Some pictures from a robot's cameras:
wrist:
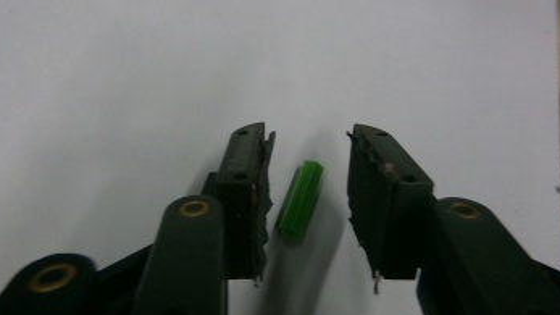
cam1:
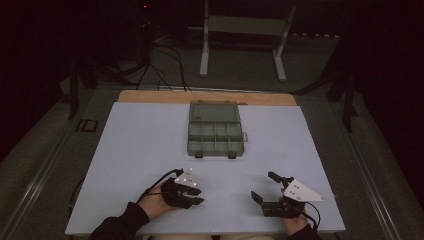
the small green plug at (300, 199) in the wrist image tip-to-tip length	2.8 centimetres.
